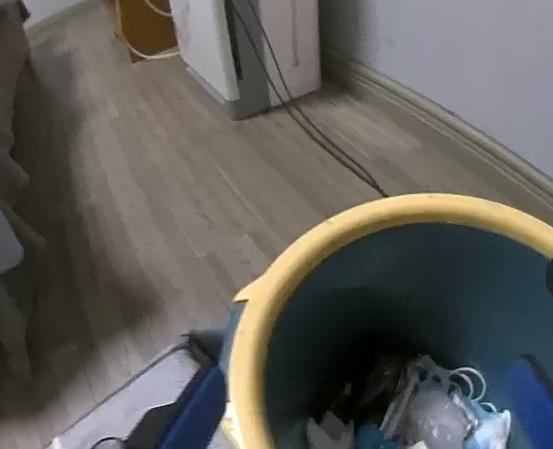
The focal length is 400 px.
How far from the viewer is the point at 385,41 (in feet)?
2.41

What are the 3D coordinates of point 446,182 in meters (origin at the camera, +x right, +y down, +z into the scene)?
(0.296, -0.078, 0.658)

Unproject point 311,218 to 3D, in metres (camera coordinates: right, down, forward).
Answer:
(0.056, -0.010, 0.643)

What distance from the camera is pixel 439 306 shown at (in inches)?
13.25

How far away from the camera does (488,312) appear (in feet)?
1.02

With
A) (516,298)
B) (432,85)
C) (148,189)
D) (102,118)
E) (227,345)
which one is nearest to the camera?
(227,345)

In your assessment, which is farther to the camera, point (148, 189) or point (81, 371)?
point (148, 189)

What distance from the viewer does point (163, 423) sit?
0.279 feet

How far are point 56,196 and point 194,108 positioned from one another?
1.273 ft

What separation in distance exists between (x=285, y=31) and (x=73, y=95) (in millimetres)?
814

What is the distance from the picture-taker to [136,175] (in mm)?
802

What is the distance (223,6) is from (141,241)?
0.46 metres

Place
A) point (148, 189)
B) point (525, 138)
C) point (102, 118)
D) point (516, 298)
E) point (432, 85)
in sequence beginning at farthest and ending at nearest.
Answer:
point (102, 118), point (148, 189), point (432, 85), point (525, 138), point (516, 298)

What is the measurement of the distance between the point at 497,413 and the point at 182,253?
1.660ft

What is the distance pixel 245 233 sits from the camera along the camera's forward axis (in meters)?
0.64

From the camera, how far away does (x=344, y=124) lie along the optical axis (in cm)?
81.4

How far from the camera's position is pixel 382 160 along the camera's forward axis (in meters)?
0.72

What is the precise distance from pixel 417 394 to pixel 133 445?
0.35 metres

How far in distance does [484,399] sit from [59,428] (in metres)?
0.56

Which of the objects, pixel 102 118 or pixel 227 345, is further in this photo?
pixel 102 118

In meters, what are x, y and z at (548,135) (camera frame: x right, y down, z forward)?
(0.403, -0.147, 0.497)

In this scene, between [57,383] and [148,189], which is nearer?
[57,383]

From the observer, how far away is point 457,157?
2.251ft
